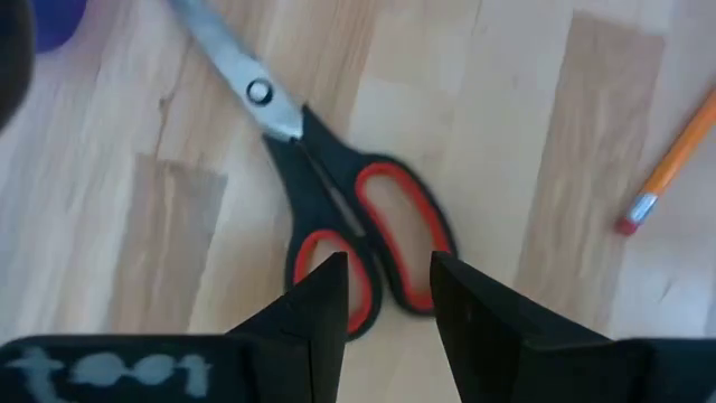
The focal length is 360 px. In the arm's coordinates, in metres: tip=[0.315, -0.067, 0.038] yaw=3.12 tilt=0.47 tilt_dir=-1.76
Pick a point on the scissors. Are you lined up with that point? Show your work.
Scissors: at (358, 242)
Going straight down, the gripper lands at: (376, 262)
Error right in the picture ≈ -0.007 m
Error up in the picture ≈ 0.009 m
Picture right, in the arm's axes = (cos(yaw), sin(yaw)) = (cos(3.12), sin(3.12)) = (-1.000, 0.022)
Picture up, in the arm's axes = (-sin(yaw), cos(yaw)) = (-0.022, -1.000)
Move = error right · picture right + error up · picture up = -0.007 · (-1.000, 0.022) + 0.009 · (-0.022, -1.000) = (0.007, -0.009) m
Goal = tip + move = (0.315, -0.067) + (0.007, -0.009) = (0.322, -0.076) m
Length of the move = √(0.007² + (-0.009)²) = 0.011 m
Lined up (within 0.02 m)? 0.011 < 0.02, so yes
